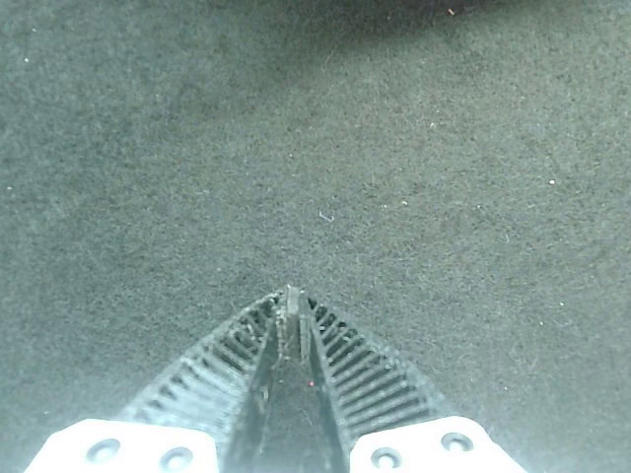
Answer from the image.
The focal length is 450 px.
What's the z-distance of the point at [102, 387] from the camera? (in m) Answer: 0.14 metres.
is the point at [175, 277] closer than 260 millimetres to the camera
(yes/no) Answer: Yes.
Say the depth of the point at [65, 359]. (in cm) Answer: 15 centimetres.
